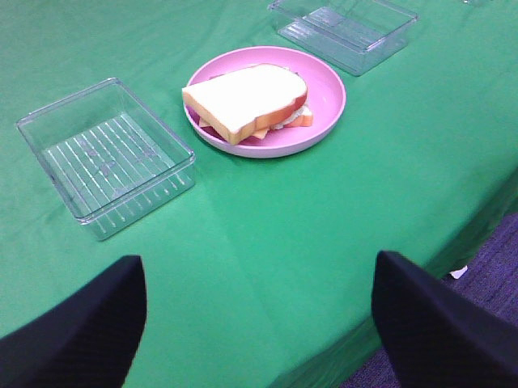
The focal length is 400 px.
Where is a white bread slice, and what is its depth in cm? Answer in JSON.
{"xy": [244, 101], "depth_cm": 48.5}
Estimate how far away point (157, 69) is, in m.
0.616
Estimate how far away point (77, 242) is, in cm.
41.9
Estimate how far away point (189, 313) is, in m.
0.367
